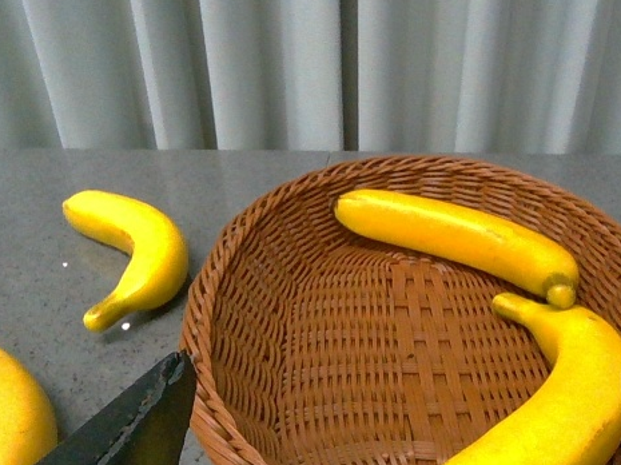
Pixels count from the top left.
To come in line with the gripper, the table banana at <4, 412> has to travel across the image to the right.
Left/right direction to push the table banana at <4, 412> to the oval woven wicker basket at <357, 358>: right.
